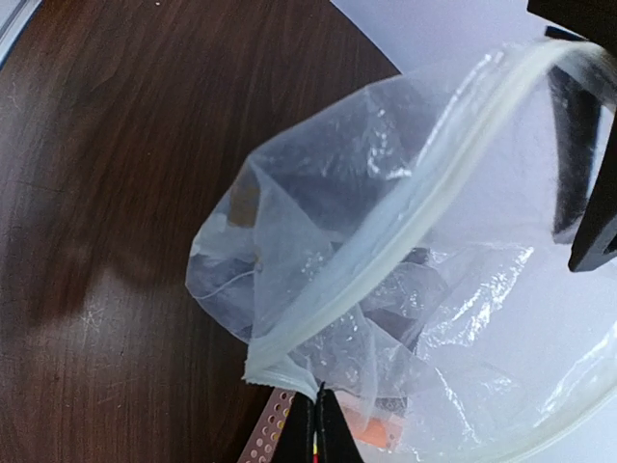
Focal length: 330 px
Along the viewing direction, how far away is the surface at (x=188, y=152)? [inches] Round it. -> 11 inches
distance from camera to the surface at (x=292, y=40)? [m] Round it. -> 0.38 meters
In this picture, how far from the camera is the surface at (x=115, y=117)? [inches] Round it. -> 9 inches
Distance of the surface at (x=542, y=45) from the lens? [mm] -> 68 millimeters
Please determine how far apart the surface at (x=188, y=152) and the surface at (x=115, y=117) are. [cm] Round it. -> 8 centimeters
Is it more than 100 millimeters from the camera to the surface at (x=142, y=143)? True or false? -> true
